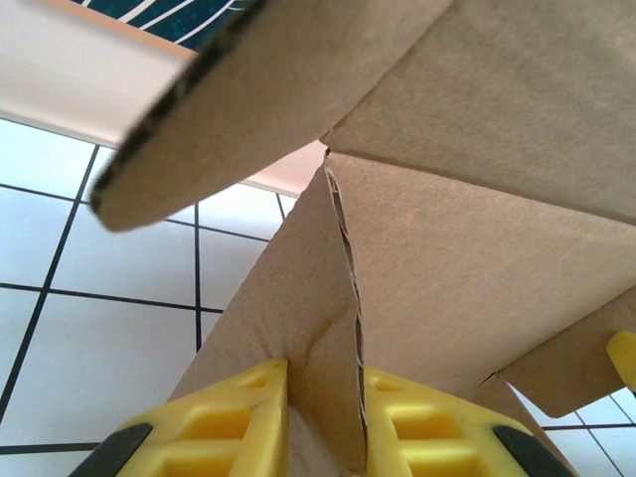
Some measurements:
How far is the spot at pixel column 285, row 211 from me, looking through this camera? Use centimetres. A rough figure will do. 46
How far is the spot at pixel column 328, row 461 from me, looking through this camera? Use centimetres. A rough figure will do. 8
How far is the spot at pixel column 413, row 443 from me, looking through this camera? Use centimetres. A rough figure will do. 6
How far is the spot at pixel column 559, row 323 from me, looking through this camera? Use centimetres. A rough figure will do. 25
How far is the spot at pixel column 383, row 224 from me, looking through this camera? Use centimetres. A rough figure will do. 12
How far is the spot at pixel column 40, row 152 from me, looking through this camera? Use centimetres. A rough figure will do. 35
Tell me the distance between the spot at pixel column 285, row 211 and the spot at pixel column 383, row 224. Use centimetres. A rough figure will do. 35
